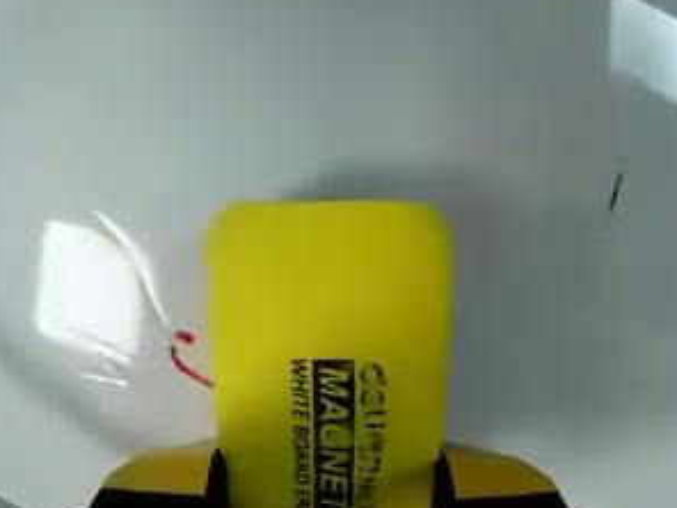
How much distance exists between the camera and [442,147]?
0.420 feet

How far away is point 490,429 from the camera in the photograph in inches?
5.36

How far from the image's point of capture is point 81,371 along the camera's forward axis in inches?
5.22

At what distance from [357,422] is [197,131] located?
87mm

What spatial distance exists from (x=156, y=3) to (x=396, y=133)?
8.2 cm

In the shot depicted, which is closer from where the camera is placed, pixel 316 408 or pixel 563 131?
pixel 316 408

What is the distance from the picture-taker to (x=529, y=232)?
0.428 feet

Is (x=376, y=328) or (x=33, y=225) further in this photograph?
(x=33, y=225)

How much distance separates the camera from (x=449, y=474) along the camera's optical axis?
0.087 m

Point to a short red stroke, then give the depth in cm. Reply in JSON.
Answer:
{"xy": [186, 360], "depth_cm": 13.3}

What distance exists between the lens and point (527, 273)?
0.132 meters

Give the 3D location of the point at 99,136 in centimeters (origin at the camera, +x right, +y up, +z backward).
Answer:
(-7.0, 3.4, -12.6)

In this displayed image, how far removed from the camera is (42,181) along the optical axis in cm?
12.7

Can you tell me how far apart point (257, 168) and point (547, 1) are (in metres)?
0.102

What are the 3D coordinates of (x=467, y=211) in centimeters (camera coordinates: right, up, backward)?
(3.6, 1.2, -13.0)

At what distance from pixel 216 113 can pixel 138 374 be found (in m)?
0.080

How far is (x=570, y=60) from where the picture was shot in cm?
12.6
